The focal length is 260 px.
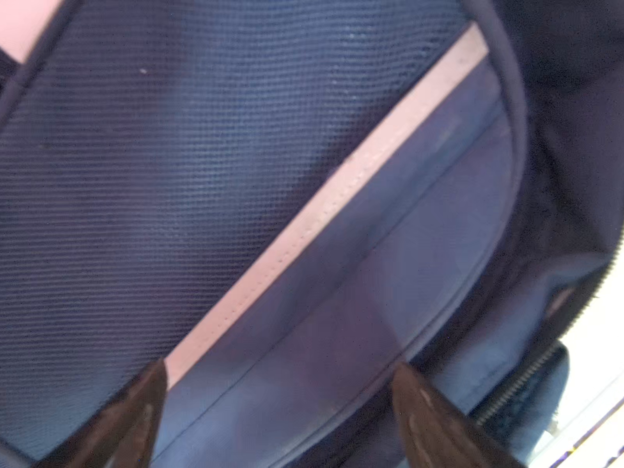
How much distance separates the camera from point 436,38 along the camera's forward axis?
0.270ft

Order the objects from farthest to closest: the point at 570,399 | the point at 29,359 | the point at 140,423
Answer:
the point at 570,399
the point at 29,359
the point at 140,423

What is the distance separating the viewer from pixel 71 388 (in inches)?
3.84

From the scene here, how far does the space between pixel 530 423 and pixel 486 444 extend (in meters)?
0.059

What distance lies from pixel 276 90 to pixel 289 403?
0.104 meters

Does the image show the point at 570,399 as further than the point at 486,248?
Yes

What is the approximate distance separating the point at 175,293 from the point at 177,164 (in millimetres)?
44

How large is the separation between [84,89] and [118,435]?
0.093 m

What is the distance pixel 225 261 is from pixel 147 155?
4.2 cm

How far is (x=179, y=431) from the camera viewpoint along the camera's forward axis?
0.337 ft

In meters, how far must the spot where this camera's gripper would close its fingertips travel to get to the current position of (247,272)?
0.038

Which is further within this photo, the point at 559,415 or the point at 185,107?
the point at 559,415

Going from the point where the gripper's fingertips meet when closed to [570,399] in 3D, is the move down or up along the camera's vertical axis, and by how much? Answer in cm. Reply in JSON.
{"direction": "down", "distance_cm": 5.4}

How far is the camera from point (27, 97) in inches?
2.83

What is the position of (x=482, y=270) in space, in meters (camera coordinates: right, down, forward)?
(0.057, 0.011, 0.097)

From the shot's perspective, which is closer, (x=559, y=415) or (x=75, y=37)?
(x=75, y=37)

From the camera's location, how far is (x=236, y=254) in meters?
0.092

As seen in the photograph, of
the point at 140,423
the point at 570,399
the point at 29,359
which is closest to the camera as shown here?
the point at 140,423

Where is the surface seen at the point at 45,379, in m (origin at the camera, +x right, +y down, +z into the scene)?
(-0.109, 0.056, 0.095)

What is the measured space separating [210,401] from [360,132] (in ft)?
0.354

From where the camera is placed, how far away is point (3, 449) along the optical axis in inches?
3.95

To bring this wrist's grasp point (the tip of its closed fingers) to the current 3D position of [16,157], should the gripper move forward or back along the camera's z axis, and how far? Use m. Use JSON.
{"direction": "back", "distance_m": 0.020}

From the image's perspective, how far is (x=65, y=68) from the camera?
0.237ft

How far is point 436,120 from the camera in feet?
0.278

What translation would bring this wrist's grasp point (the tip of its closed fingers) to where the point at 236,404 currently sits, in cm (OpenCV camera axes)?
(-1.7, 1.3, 0.7)

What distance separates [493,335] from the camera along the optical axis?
3.84 inches

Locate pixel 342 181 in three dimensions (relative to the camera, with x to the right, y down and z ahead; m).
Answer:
(0.009, -0.016, 0.086)
